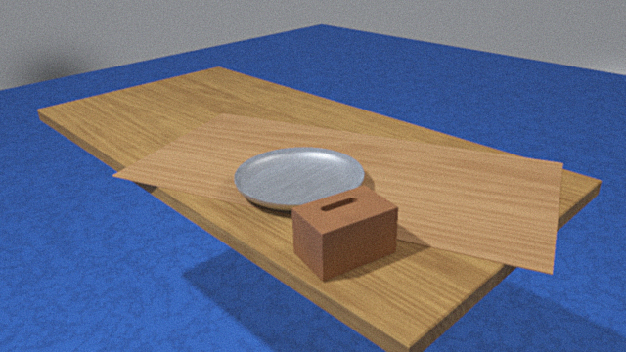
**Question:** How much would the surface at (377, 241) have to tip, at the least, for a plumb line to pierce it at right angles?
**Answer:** 90°.

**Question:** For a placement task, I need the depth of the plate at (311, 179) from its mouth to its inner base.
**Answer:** 2 cm.

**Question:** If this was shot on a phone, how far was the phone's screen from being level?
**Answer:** 64°.

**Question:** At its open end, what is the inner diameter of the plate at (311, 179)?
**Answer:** 20 cm.

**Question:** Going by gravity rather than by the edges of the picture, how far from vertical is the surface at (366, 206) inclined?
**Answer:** 90°.

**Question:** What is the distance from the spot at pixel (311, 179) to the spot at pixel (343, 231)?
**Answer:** 25 cm.

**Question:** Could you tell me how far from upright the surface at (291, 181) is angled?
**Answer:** 90°.

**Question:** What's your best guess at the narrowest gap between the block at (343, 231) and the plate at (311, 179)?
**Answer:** 5 cm.

